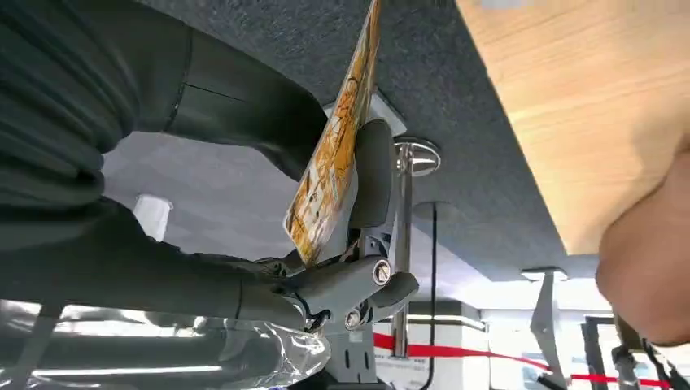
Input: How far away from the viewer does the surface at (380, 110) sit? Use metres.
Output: 1.39 meters
